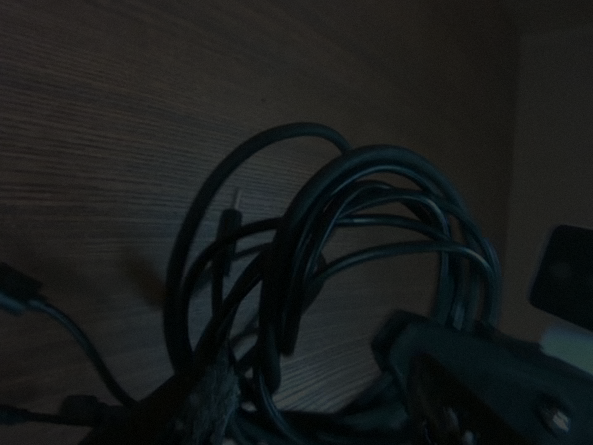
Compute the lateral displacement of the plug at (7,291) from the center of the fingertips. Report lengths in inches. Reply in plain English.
Just about 5.5 inches to the left.
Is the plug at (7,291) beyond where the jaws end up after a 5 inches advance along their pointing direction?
no
